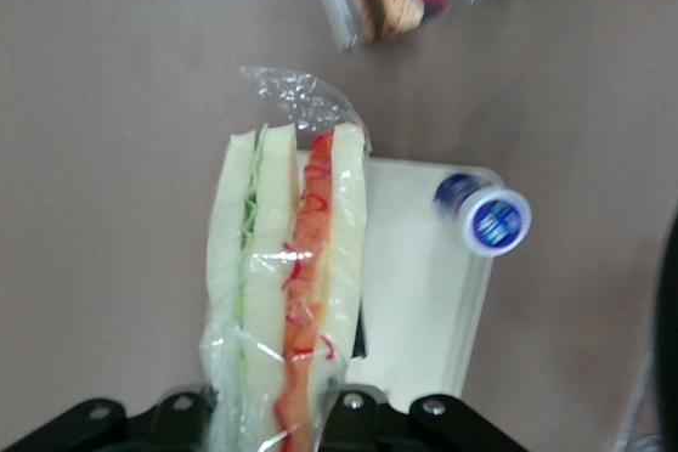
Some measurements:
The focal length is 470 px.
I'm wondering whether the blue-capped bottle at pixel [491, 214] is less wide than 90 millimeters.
yep

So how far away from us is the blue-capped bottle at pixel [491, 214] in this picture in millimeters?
Measured from the camera, the blue-capped bottle at pixel [491, 214] is 371 millimeters away.

